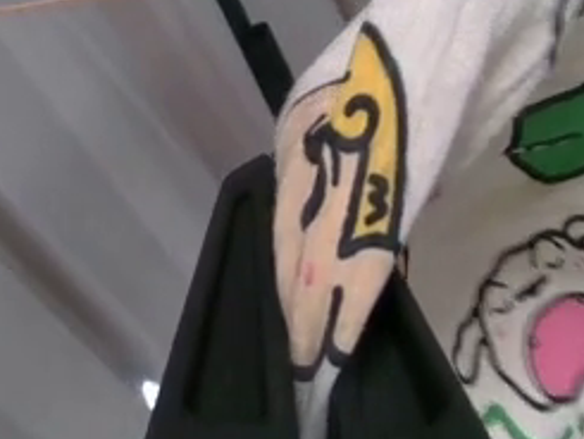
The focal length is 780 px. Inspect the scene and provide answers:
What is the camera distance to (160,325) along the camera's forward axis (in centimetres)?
133.9

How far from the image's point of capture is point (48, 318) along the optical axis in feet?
3.739

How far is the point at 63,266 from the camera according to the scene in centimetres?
114.0

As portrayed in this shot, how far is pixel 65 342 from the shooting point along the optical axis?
117.0cm

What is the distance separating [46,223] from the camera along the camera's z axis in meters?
1.108

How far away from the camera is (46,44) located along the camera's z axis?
105.7 cm

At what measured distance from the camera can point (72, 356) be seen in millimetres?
1181

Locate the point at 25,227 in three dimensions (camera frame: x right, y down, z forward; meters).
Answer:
(-0.385, 0.013, 1.082)

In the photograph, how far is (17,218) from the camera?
107.3 centimetres

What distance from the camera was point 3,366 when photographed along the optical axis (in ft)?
3.561
